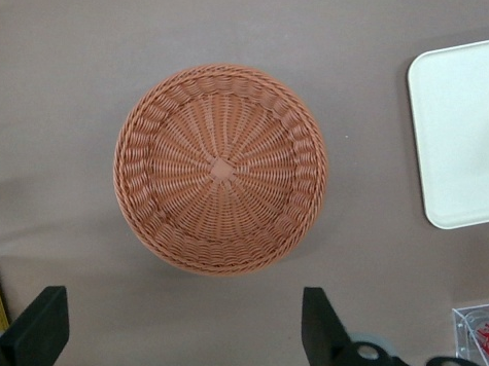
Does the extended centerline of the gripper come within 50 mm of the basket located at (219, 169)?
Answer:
Yes.
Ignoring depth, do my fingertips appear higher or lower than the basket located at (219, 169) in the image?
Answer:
The fingertips are lower in the image.
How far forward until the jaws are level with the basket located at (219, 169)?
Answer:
423 mm ahead.
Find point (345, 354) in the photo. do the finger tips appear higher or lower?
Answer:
In the photo, the finger tips appear higher than point (345, 354).
